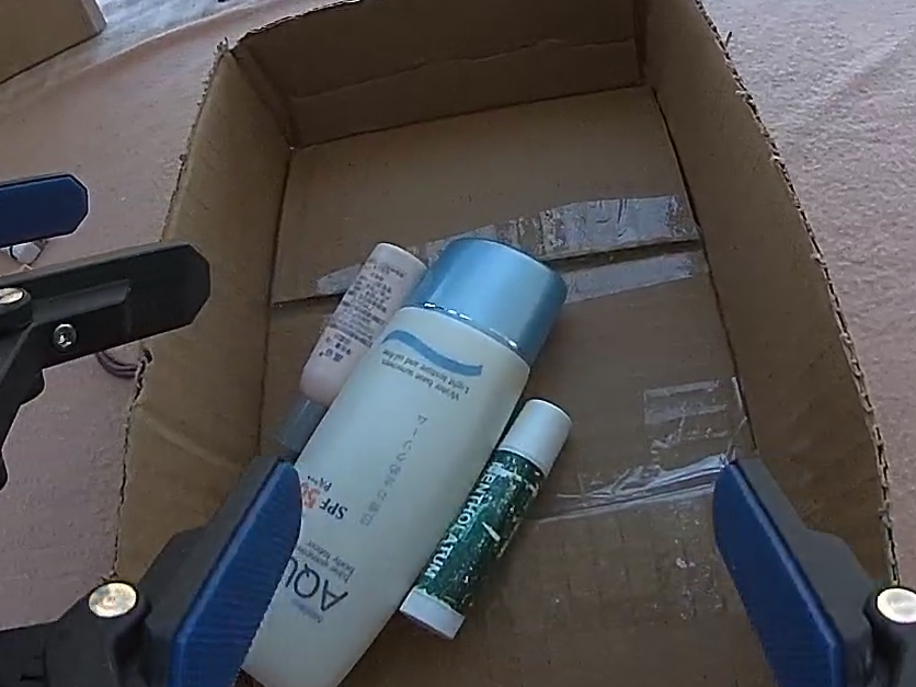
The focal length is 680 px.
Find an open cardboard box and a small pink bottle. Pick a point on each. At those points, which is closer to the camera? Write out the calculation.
Open cardboard box: pixel (765, 229), depth ≈ 16.7 cm
Small pink bottle: pixel (362, 328), depth ≈ 20.2 cm
Compare the depths: 16.7 < 20.2
Answer: open cardboard box
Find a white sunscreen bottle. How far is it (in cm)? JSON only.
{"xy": [392, 470], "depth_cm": 16.5}
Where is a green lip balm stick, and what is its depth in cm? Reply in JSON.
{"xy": [491, 519], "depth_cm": 16.9}
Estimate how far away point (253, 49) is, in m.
0.233
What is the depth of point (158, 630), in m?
0.066
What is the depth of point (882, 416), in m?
0.181
